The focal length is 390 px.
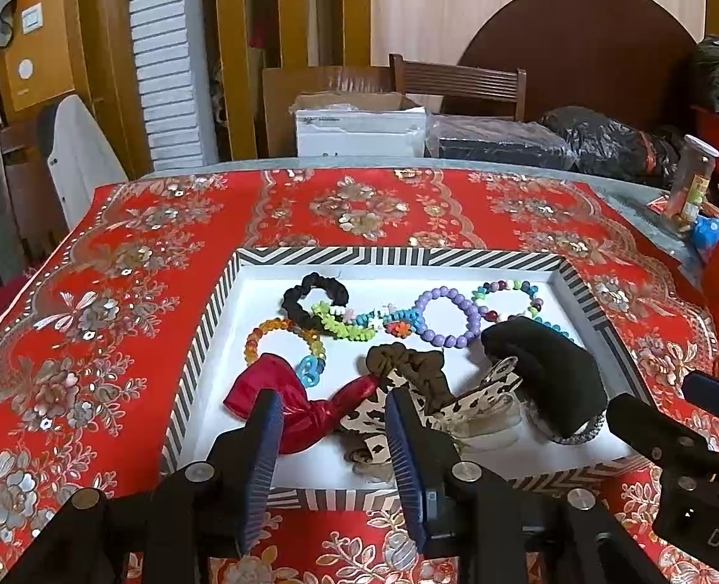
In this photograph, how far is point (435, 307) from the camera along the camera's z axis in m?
0.345

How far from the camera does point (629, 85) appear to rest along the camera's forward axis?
955mm

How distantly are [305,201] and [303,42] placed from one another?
696 millimetres

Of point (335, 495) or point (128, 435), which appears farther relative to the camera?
point (128, 435)

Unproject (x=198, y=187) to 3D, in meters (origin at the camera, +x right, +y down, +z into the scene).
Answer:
(-0.249, -0.164, 0.550)

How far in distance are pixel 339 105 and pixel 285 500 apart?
0.853 metres

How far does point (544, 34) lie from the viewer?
3.018ft

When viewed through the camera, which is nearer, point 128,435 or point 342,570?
point 342,570

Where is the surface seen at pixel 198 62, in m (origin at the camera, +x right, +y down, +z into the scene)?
(-0.479, -0.705, 0.956)

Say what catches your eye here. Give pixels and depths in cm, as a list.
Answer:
- red bow (301, 412): 22.3 cm

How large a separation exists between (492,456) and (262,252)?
0.260 meters

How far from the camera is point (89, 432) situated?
0.734 feet

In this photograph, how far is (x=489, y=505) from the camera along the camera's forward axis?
64mm

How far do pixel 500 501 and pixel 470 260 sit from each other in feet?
1.031

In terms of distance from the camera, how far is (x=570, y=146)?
77.7cm

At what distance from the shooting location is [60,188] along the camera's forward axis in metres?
0.867

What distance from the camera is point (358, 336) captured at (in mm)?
307

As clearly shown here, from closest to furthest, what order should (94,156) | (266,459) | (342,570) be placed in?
1. (266,459)
2. (342,570)
3. (94,156)
